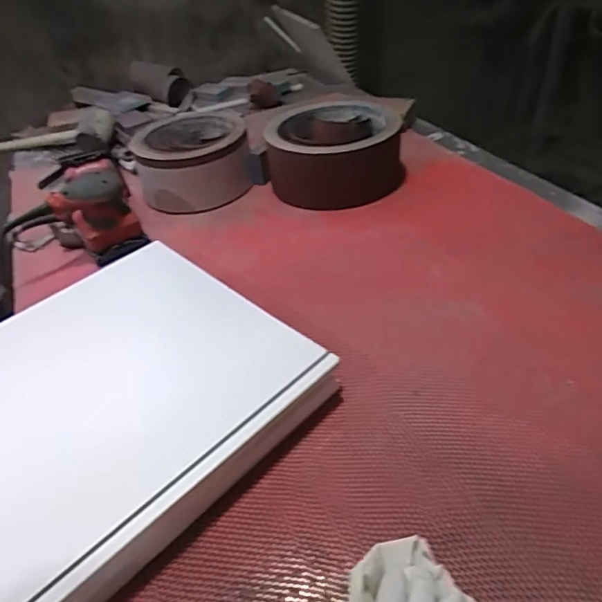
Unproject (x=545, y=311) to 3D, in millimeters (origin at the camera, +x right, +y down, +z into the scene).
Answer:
(329, 13, 647)

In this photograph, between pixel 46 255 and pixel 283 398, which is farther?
pixel 46 255

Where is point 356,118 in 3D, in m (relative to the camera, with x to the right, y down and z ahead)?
(0.109, -0.357, 0.942)

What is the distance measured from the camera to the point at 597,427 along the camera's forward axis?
0.517 meters

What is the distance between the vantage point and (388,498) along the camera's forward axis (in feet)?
1.598

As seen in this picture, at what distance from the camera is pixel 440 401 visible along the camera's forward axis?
55.6 centimetres

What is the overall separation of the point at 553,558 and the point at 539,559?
0.039 feet

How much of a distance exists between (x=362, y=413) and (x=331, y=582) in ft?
0.599

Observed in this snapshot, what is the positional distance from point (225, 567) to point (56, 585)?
0.475ft

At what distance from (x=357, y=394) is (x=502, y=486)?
0.184 m

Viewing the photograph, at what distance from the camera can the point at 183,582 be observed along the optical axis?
1.460 feet

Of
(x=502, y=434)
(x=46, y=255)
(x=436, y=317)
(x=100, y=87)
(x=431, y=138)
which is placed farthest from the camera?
(x=100, y=87)

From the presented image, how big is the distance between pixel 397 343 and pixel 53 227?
659 millimetres

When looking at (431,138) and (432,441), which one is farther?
(431,138)

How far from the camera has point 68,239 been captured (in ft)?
2.867

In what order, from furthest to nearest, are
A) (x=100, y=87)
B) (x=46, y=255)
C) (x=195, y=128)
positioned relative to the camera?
(x=100, y=87), (x=195, y=128), (x=46, y=255)

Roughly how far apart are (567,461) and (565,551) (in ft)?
0.290

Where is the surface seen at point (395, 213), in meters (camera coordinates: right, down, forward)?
(0.171, -0.158, 0.869)

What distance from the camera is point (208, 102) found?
4.718 feet

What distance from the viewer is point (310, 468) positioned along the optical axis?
20.25 inches

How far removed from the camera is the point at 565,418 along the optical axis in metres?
0.521

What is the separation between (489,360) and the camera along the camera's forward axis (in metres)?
0.579
